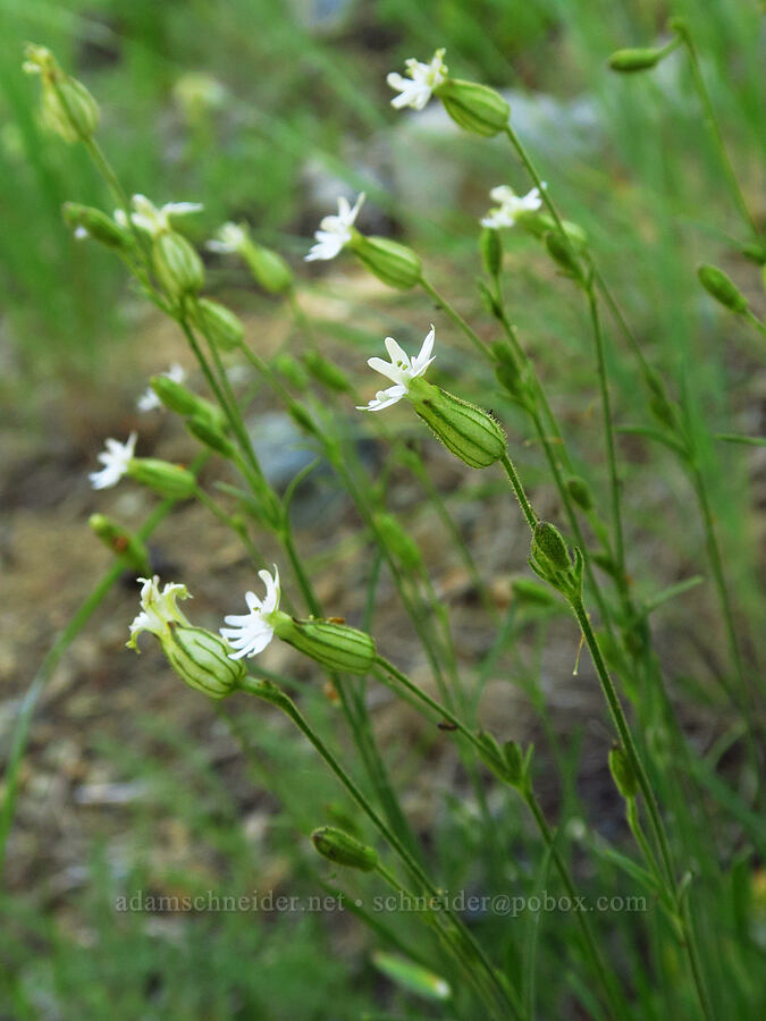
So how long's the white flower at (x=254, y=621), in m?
About 0.011 m.
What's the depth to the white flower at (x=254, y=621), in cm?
About 17.7 cm.
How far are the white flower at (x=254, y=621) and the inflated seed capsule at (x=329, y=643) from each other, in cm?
About 0.9 cm.
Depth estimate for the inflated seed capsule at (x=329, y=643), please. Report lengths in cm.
About 17.9 cm.
